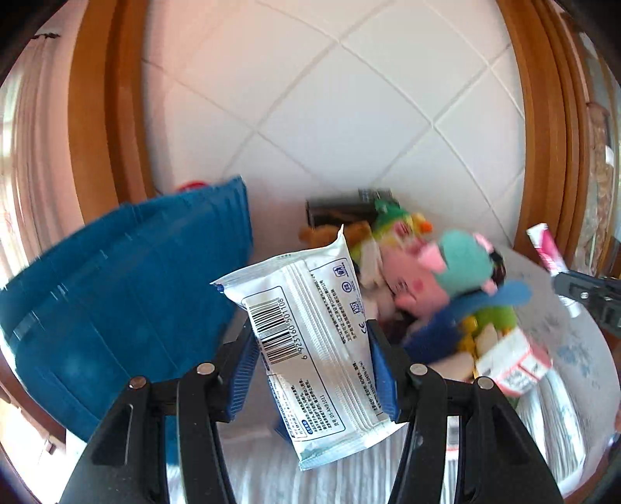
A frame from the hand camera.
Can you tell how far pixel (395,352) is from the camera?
about 8.2 centimetres

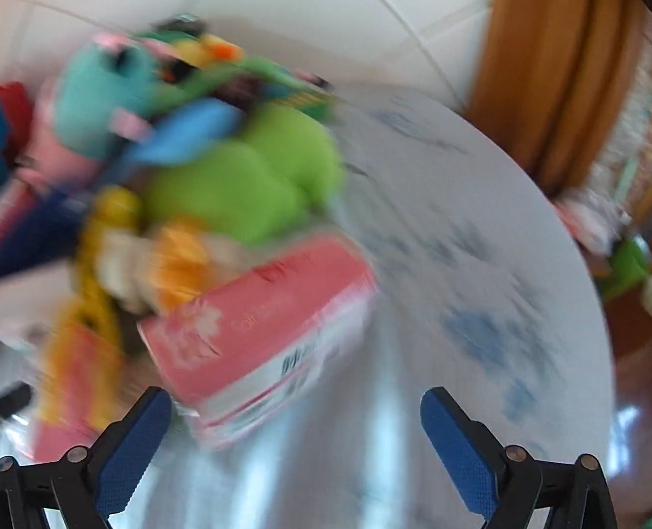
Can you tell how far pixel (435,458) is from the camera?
about 18.1 centimetres

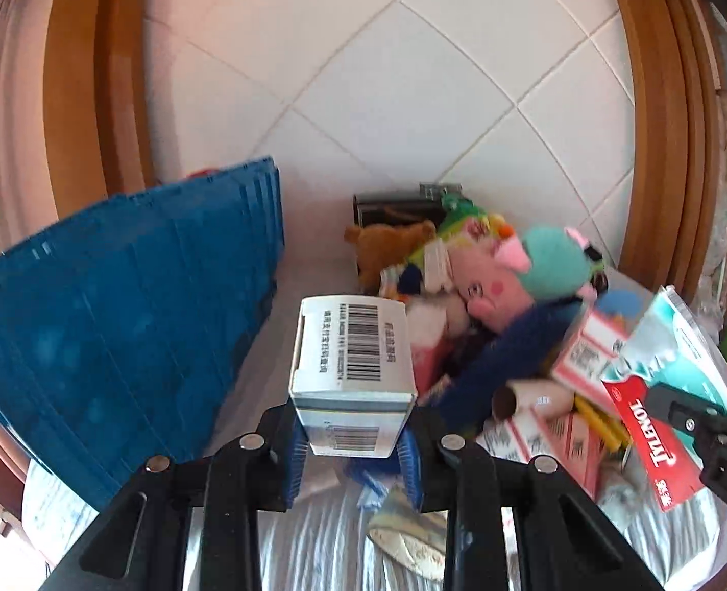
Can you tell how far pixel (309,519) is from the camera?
about 23.5 centimetres

